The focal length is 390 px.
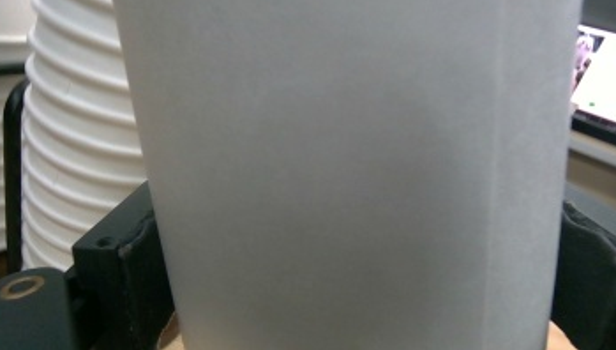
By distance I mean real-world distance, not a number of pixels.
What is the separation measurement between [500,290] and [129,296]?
0.195ft

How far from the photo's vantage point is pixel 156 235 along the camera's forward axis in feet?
0.243

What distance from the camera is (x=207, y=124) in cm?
5.0

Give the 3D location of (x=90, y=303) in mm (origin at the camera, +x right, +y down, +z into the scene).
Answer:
(-37, 22, 66)

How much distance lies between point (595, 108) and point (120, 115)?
6.743ft

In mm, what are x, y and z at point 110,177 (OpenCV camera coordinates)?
(-81, 1, 159)

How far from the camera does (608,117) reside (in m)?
1.651

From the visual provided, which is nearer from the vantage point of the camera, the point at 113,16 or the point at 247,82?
the point at 247,82

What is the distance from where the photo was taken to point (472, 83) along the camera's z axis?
4.3 cm

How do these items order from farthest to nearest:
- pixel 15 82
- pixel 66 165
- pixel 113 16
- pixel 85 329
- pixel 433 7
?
pixel 15 82, pixel 66 165, pixel 113 16, pixel 85 329, pixel 433 7

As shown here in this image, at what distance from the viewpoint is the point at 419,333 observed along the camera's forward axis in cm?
5.4

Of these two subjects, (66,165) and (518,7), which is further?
(66,165)

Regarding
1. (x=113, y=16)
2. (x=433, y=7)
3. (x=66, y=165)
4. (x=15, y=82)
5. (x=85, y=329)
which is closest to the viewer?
(x=433, y=7)

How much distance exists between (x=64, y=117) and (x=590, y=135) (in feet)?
5.391

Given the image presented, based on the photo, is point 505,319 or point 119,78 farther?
point 119,78

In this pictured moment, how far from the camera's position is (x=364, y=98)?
43 mm

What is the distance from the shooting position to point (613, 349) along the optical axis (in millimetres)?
65

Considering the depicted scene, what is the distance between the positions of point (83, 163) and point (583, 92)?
204.8 cm

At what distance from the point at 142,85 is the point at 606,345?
8.7 centimetres

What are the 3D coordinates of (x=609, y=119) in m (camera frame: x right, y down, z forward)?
(1.341, -0.247, 1.648)

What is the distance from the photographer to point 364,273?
5.2 centimetres

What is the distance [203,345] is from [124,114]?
11.0 cm

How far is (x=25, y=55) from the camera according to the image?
191mm
